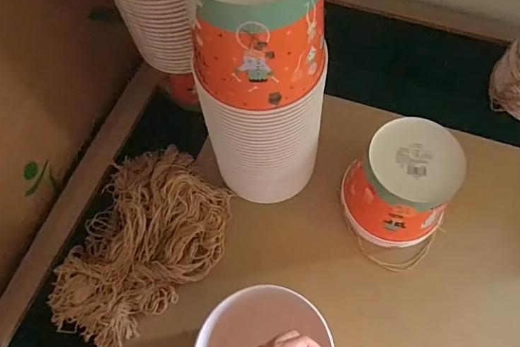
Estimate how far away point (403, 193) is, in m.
0.54
